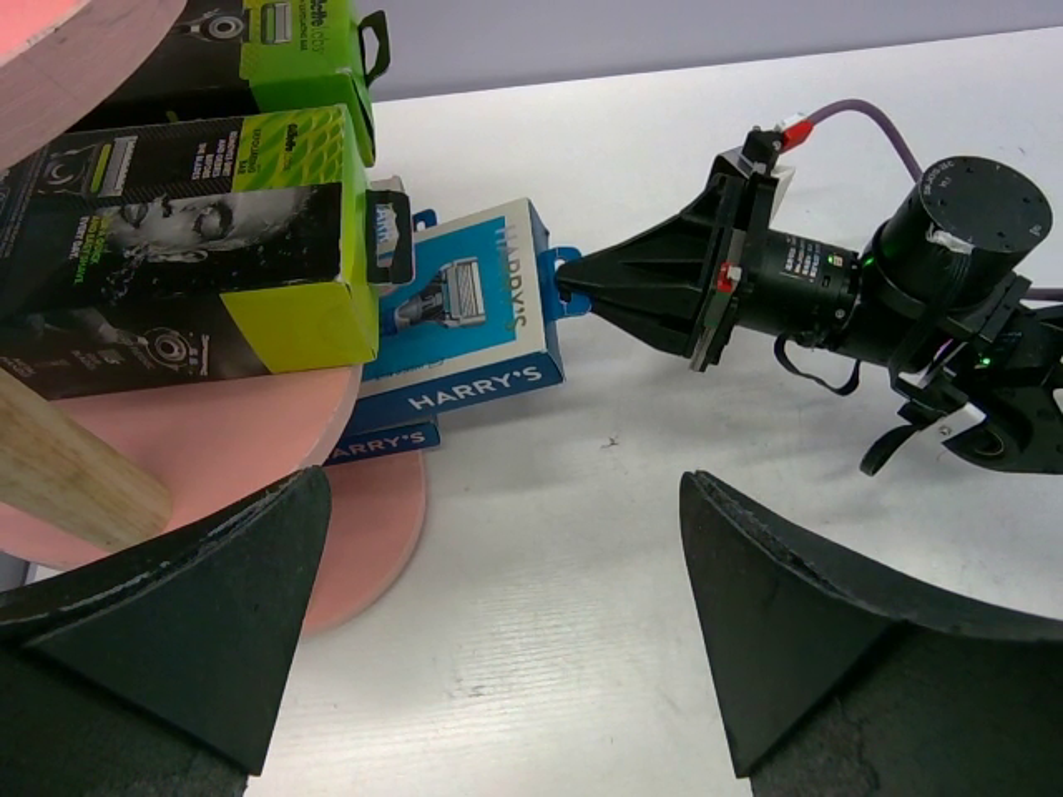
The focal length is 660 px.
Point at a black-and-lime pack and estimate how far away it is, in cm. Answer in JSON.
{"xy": [190, 249], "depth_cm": 23.6}
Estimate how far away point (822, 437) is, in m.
0.467
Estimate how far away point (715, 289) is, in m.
0.330
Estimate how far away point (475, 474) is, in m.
0.461
